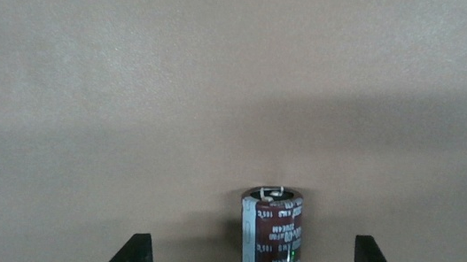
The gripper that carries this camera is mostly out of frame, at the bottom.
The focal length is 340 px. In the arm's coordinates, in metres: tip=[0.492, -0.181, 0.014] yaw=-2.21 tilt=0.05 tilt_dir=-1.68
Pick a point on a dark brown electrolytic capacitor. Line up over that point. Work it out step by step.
Dark brown electrolytic capacitor: at (273, 242)
Where the gripper would land: (253, 253)
Error right in the picture ≈ 0.010 m
Error up in the picture ≈ 0.009 m
Picture right, in the arm's axes = (cos(yaw), sin(yaw)) = (cos(-2.21), sin(-2.21)) = (-0.597, -0.803)
Picture up, in the arm's axes = (-sin(yaw), cos(yaw)) = (0.803, -0.597)
Move = error right · picture right + error up · picture up = 0.010 · (-0.597, -0.803) + 0.009 · (0.803, -0.597) = (0.001, -0.013) m
Target = tip + move = (0.492, -0.181) + (0.001, -0.013) = (0.493, -0.194) m
Length of the move = √(0.001² + (-0.013)²) = 0.013 m
Lined up to begin with (within 0.02 m)? 0.013 < 0.02, so yes
